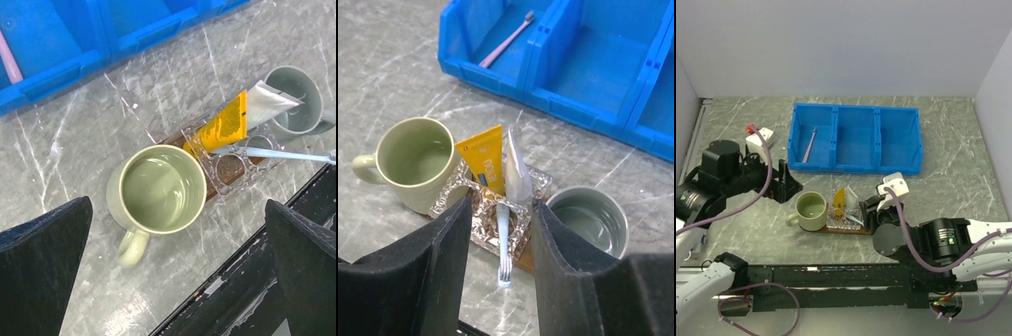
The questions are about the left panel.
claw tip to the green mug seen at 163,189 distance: 239 mm
